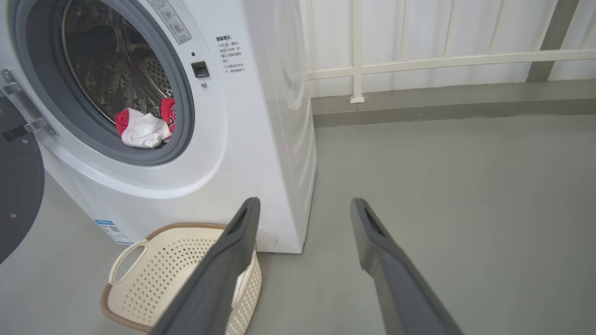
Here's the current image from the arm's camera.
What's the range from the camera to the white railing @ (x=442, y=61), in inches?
about 42.9 in

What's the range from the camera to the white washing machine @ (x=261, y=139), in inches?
about 15.4 in

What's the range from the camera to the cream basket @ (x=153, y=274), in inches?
about 22.2 in

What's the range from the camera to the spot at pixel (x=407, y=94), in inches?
about 48.9 in

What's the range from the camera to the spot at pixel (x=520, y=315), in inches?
about 16.9 in

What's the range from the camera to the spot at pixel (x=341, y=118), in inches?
about 47.1 in

